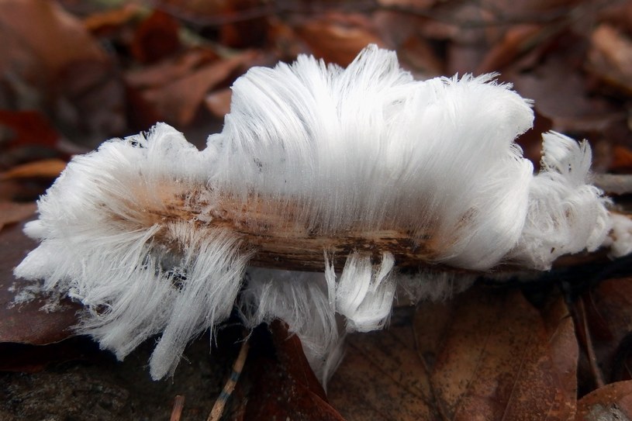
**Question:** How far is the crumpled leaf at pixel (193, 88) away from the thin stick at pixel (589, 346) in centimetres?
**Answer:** 15.8 centimeters

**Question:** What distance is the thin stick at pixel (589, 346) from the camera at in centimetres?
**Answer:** 15.7 centimeters

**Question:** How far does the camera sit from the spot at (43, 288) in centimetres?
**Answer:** 15.0 centimeters

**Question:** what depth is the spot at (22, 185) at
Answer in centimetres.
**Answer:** 21.6 centimeters

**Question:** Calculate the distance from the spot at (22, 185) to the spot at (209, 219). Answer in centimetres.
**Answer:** 9.7 centimeters

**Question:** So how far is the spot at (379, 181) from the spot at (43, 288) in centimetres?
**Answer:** 7.5 centimeters

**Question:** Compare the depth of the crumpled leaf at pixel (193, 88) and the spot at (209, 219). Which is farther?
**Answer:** The crumpled leaf at pixel (193, 88)

